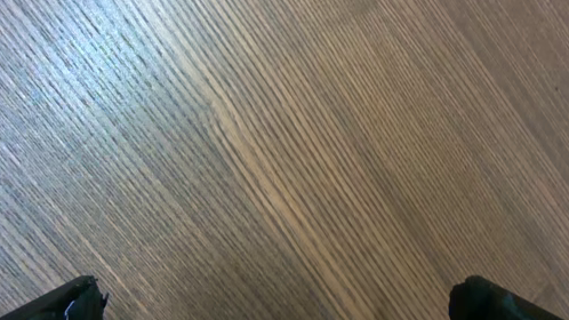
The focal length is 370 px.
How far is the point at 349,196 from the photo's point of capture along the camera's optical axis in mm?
160

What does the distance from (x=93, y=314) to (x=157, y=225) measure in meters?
0.047

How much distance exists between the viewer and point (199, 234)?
13.9cm

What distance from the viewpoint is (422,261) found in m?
0.167

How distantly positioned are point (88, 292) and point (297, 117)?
0.329 feet

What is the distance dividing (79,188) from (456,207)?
0.531 ft

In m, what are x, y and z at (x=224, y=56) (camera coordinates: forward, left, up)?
(0.151, 0.024, 0.042)

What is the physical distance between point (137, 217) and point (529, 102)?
20.5 centimetres

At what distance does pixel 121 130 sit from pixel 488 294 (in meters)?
0.125

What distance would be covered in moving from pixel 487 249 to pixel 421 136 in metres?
0.065

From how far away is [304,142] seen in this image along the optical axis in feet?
0.515

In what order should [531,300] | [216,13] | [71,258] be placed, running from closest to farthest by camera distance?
[71,258]
[216,13]
[531,300]

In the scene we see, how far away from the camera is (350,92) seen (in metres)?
0.167

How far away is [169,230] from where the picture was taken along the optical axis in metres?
0.136

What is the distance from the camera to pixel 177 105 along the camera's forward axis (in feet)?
0.470

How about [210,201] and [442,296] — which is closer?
[210,201]

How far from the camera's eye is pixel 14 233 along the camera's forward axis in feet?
0.398

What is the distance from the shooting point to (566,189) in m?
0.200

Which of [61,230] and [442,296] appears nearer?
[61,230]

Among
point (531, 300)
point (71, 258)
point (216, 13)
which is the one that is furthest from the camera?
point (531, 300)

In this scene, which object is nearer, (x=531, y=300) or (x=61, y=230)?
(x=61, y=230)

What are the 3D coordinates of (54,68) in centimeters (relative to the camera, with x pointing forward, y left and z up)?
(13.2, 8.2, 3.3)

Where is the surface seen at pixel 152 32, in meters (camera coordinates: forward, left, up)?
(0.144, 0.051, 0.049)
